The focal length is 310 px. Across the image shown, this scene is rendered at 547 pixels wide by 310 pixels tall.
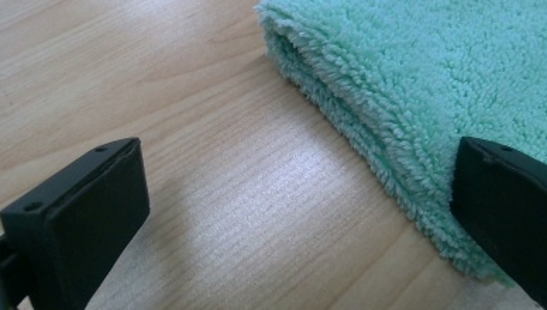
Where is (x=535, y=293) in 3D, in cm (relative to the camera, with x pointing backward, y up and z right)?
(-6.2, -2.9, 5.4)

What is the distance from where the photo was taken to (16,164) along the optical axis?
11.1 centimetres

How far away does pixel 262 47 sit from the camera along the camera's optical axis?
12.8cm

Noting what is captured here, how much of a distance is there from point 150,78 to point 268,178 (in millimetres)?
65

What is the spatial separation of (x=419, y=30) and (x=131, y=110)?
106 millimetres

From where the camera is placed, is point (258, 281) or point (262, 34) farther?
point (262, 34)

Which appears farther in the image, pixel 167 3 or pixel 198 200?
pixel 167 3

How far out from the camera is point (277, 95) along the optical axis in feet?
0.39

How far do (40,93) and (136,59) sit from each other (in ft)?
0.13

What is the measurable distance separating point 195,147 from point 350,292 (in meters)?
0.07

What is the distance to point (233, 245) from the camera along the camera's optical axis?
0.10 meters

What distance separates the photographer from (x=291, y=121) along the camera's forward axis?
0.373ft

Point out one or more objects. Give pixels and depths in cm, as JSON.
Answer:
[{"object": "cloth", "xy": [430, 68], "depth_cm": 9.1}]

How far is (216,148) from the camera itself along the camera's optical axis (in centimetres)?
11.0

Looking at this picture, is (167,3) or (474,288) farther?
(167,3)

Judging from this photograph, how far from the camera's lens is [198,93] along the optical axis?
0.12 metres

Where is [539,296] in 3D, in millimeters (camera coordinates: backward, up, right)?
(-61, -29, 54)

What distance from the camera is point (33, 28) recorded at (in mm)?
137
